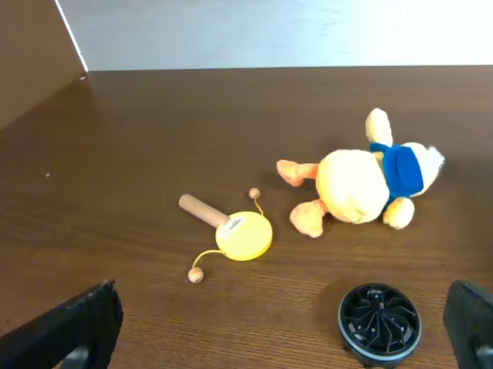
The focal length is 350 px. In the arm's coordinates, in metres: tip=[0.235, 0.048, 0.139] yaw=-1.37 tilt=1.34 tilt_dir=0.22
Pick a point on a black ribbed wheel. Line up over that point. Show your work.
Black ribbed wheel: pixel (380, 320)
Spot straight below the gripper: below the picture
Error right in the picture ≈ 0.051 m
Error up in the picture ≈ 0.059 m
Picture right, in the arm's axes = (cos(yaw), sin(yaw)) = (cos(-1.37), sin(-1.37)) = (0.199, -0.980)
Picture up, in the arm's axes = (-sin(yaw), cos(yaw)) = (0.980, 0.199)
Move = error right * picture right + error up * picture up = 0.051 * (0.199, -0.980) + 0.059 * (0.980, 0.199) = (0.068, -0.038) m
Goal = tip + move = (0.235, 0.048) + (0.068, -0.038) = (0.303, 0.010) m
Distance to move = sqrt(0.068^2 + (-0.038)^2) = 0.078 m
Lined up already (within 0.02 m)? 0.078 >= 0.02, so no
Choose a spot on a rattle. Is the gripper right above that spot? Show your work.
Rattle: pixel (243, 229)
Spot straight below the gripper: below the picture
Error right in the picture ≈ -0.049 m
Error up in the picture ≈ 0.157 m
Picture right, in the arm's axes = (cos(yaw), sin(yaw)) = (cos(-1.37), sin(-1.37)) = (0.199, -0.980)
Picture up, in the arm's axes = (-sin(yaw), cos(yaw)) = (0.980, 0.199)
Move = error right * picture right + error up * picture up = -0.049 * (0.199, -0.980) + 0.157 * (0.980, 0.199) = (0.144, 0.079) m
Goal = tip + move = (0.235, 0.048) + (0.144, 0.079) = (0.379, 0.127) m
Distance to move = sqrt(0.144^2 + 0.079^2) = 0.164 m
Lined up (within 0.02 m)? 0.164 >= 0.02, so no
